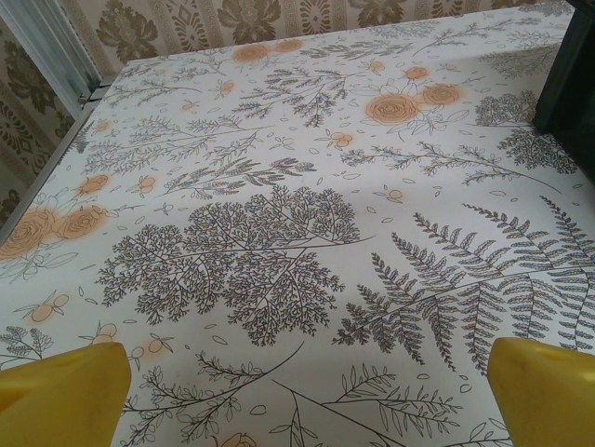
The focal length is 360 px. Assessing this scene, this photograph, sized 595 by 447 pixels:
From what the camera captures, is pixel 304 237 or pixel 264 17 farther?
pixel 264 17

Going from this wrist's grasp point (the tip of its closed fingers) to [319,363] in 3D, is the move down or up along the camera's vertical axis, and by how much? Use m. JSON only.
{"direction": "down", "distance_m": 0.029}

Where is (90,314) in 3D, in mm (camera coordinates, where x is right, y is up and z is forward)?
(-116, -50, 199)

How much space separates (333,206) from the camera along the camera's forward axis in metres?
0.225

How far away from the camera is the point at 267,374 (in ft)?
0.538

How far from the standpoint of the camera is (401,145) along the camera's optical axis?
9.94 inches

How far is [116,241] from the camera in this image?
231 millimetres

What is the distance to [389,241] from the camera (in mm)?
202

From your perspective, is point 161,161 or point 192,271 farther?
point 161,161

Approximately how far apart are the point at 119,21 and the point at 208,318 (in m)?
0.376

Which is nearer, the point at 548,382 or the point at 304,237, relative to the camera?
the point at 548,382

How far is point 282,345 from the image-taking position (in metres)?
0.172

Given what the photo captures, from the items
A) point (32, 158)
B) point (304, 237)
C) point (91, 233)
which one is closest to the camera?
point (304, 237)

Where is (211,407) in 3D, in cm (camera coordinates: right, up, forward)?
(-3.9, -8.1, 15.8)

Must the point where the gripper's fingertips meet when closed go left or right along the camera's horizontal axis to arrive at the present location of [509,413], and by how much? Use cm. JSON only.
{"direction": "right", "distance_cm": 4.8}

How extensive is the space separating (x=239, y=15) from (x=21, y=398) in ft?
1.374

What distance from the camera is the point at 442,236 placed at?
0.199 m

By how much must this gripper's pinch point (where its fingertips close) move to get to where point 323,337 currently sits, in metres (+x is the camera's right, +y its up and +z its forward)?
(0.009, -0.019, 0.078)

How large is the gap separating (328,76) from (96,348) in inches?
11.82

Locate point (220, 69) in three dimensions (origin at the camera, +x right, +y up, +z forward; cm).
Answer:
(-8.1, 15.7, 36.7)

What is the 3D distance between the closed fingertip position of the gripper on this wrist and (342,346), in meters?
0.079

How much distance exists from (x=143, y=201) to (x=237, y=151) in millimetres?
77

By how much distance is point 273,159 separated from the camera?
0.262m

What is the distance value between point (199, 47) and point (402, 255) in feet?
1.182

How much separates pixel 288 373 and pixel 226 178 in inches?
5.69

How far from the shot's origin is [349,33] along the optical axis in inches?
14.98

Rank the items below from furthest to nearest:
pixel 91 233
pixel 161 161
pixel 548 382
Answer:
pixel 161 161 > pixel 91 233 > pixel 548 382
